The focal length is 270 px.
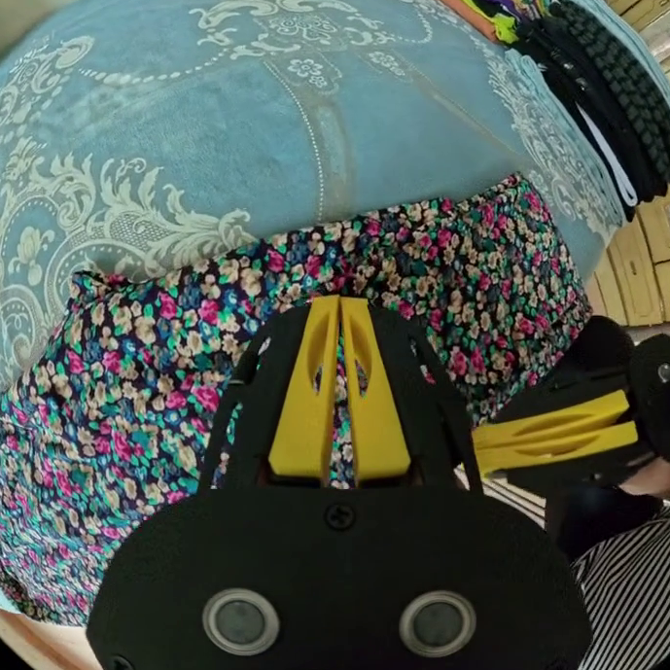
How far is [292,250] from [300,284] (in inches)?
0.92

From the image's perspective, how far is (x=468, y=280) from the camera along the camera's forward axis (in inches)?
8.23

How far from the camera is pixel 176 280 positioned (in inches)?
6.07

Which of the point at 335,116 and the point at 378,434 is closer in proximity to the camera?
the point at 378,434

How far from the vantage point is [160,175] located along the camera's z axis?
6.80 inches

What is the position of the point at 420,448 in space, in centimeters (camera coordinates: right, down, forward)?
(2.2, 3.0, 6.7)

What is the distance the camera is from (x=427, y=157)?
23.0 cm

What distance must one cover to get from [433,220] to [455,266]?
0.140ft

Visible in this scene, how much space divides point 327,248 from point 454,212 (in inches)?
4.72

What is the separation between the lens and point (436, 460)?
0.07 m

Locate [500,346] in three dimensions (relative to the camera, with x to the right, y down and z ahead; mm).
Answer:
(142, 12, 211)

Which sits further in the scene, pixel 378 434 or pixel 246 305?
pixel 246 305

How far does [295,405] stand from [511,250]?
24.3 cm

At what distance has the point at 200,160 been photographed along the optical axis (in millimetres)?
181

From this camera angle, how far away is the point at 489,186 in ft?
0.81

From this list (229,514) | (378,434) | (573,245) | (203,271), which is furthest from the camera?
(573,245)

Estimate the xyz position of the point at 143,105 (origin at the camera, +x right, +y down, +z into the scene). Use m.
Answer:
(-0.189, -0.214, 0.165)

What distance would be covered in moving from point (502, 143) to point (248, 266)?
0.35 m

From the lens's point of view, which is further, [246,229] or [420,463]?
[246,229]

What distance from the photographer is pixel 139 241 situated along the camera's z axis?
0.17 metres

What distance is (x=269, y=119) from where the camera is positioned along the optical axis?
19.5cm

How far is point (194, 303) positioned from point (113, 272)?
0.08 meters

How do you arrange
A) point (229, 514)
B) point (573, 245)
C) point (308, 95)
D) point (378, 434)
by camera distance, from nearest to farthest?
point (229, 514)
point (378, 434)
point (308, 95)
point (573, 245)
